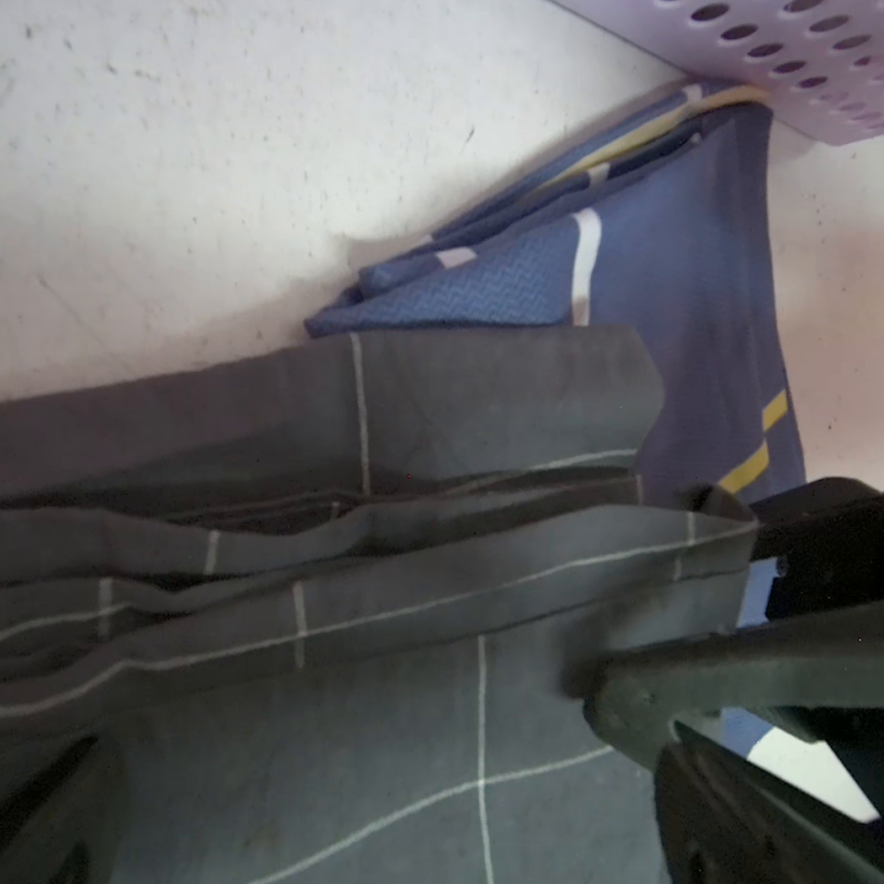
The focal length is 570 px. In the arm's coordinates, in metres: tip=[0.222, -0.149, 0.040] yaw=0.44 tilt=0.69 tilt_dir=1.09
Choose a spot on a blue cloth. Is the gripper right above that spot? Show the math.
Blue cloth: at (662, 183)
Spot straight below the gripper: (336, 725)
Gap right in the image ≈ 0.099 m
Gap up in the image ≈ 0.115 m
Image right, in the arm's axes = (cos(yaw), sin(yaw)) = (cos(0.44), sin(0.44)) = (0.905, 0.426)
Image up, in the arm's axes = (-sin(yaw), cos(yaw)) = (-0.426, 0.905)
Move = gap right × image right + gap up × image up = 0.099 × (0.905, 0.426) + 0.115 × (-0.426, 0.905) = (0.041, 0.146) m
Goal = tip + move = (0.222, -0.149) + (0.041, 0.146) = (0.263, -0.003) m
Distance to move = √(0.041² + 0.146²) = 0.152 m
Lined up (within 0.02 m)? 0.152 ≥ 0.02, so no
